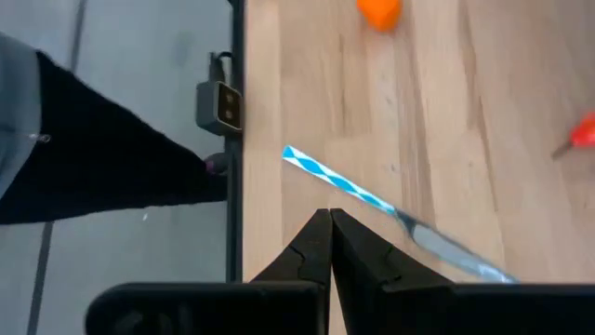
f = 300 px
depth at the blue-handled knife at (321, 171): 0.284 meters.
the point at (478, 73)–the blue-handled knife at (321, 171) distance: 0.161 meters.
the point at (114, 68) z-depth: 1.663 meters.
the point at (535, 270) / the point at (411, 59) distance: 0.201 meters.
